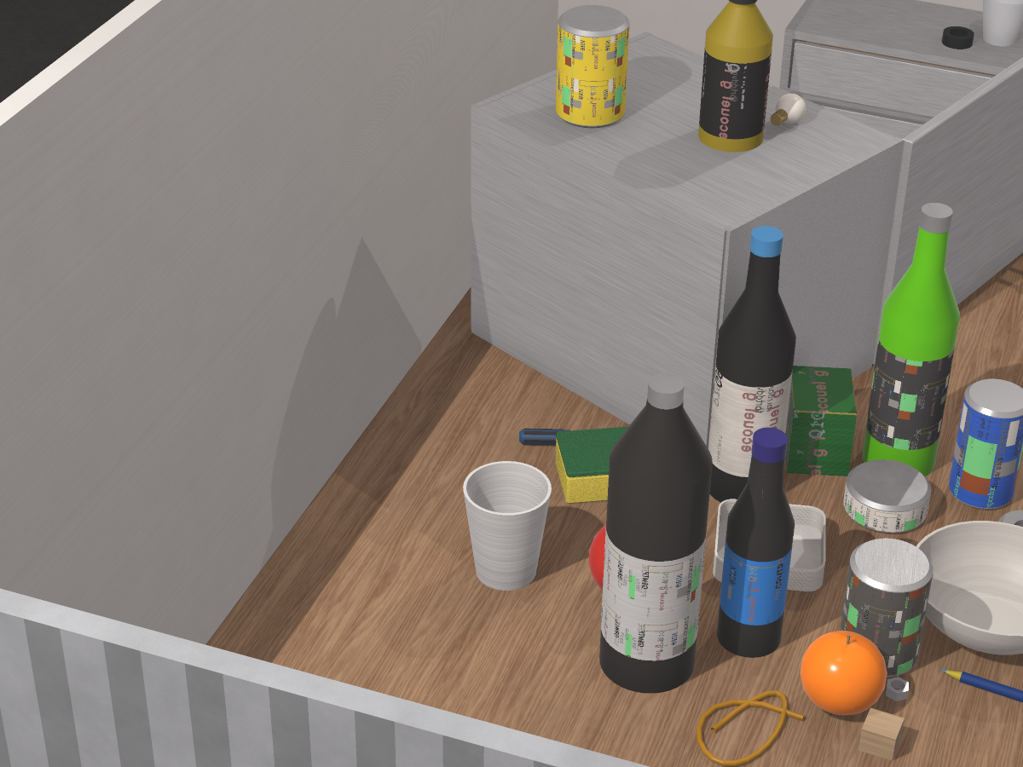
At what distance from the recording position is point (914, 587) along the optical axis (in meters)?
1.74

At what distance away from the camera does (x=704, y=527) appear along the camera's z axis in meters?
1.70

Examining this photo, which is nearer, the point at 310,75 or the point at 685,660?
the point at 685,660

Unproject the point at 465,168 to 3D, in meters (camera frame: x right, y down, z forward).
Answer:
(-0.056, -0.263, 2.407)

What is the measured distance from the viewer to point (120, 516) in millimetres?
1728

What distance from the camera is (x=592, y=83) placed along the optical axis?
2036 mm

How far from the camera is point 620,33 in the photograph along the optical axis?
201.6 cm

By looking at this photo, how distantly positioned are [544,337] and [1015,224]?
2.039ft

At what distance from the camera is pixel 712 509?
2003 mm

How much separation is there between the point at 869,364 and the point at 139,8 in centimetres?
98.2

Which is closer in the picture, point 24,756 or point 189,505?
point 24,756

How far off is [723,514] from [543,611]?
229mm

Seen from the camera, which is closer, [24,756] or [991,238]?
[24,756]

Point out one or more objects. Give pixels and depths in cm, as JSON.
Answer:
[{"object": "can", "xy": [988, 444], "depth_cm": 195.9}]

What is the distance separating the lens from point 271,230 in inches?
74.92

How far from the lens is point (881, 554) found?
1.77 metres

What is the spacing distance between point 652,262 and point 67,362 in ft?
2.15

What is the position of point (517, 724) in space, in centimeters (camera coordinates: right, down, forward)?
(0.5, 30.3, 174.6)
